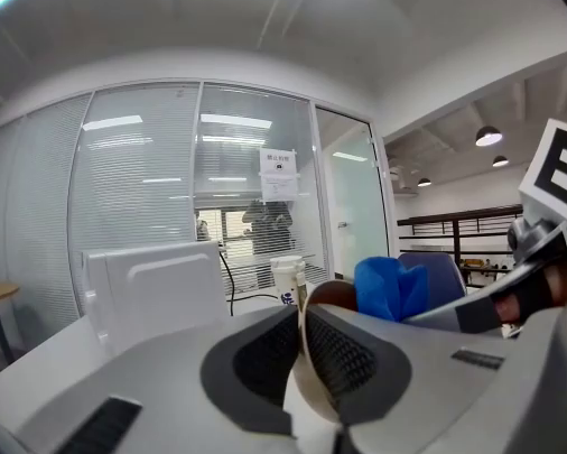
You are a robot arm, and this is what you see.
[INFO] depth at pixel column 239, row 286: 121 cm
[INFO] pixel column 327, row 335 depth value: 8 cm
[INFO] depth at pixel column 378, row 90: 178 cm
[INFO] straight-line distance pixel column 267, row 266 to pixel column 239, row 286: 26 cm
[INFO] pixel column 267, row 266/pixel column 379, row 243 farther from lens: Pixel column 379, row 243
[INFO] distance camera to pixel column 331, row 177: 171 cm
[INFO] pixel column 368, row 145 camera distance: 188 cm
